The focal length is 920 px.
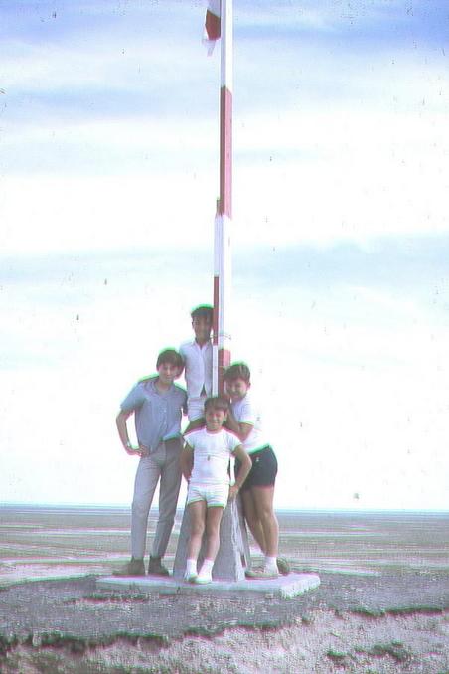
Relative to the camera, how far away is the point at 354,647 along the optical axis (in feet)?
20.0

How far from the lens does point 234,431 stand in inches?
285

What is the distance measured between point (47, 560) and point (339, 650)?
318 inches

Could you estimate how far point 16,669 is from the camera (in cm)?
550

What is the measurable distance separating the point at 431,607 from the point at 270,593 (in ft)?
4.19

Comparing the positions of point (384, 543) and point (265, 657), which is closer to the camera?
point (265, 657)

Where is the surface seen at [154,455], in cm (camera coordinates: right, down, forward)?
(-57, 97, 749)

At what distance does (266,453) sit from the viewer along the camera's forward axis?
7.30 metres

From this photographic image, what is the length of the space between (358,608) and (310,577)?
3.08 ft

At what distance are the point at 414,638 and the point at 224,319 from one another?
9.16 feet

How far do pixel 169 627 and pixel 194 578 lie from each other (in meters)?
1.08

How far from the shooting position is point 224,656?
18.1ft

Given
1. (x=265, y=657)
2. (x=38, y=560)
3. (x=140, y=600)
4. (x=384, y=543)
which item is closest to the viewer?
(x=265, y=657)

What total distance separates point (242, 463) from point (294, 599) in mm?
1059

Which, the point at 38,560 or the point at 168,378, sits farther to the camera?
the point at 38,560

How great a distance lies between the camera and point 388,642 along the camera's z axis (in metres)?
6.27

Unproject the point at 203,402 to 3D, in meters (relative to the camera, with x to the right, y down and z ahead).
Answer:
(-0.17, 0.52, 7.39)

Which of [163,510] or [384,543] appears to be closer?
[163,510]

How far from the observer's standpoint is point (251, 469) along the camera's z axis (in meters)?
7.29

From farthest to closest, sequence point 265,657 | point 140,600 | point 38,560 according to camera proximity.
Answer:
1. point 38,560
2. point 140,600
3. point 265,657

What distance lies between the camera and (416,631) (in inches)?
260

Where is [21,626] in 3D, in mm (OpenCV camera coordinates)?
(-1285, 1832, 5824)

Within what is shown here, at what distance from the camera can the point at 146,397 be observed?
7.50 meters
